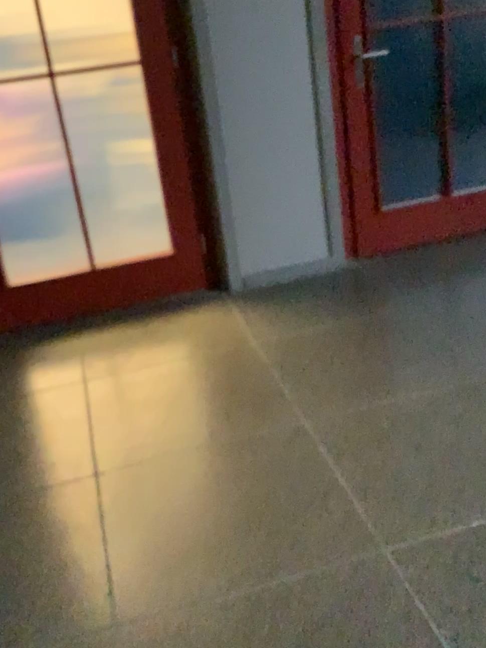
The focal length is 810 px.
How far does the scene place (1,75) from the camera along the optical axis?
11.1 ft

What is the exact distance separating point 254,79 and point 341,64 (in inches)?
17.2

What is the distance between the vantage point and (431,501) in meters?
2.25

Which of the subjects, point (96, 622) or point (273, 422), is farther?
point (273, 422)

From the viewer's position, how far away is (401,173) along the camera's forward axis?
4.03m

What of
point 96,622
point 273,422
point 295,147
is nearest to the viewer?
point 96,622

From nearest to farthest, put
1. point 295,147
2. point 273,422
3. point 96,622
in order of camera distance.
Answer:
point 96,622, point 273,422, point 295,147

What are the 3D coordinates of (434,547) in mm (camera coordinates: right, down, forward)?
(486, 561, 2087)

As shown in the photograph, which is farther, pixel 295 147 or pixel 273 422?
pixel 295 147

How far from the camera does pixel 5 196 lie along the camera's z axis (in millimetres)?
3555

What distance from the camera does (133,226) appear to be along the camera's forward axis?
12.3 feet

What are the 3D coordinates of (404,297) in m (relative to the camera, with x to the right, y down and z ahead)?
(0.71, -0.11, 3.56)

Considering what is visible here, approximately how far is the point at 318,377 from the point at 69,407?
3.02 ft

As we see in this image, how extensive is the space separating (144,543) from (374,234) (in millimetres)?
2242

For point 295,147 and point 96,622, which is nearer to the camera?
point 96,622

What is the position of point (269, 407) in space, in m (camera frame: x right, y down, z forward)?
(0.09, 0.29, 2.86)

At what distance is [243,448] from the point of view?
8.64ft

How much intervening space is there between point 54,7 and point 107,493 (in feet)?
6.71

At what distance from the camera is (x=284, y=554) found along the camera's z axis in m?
2.14

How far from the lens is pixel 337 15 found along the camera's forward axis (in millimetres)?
3606

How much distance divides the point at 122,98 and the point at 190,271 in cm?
87

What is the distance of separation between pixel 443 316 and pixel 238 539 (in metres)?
1.52

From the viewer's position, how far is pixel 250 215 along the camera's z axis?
3.79m
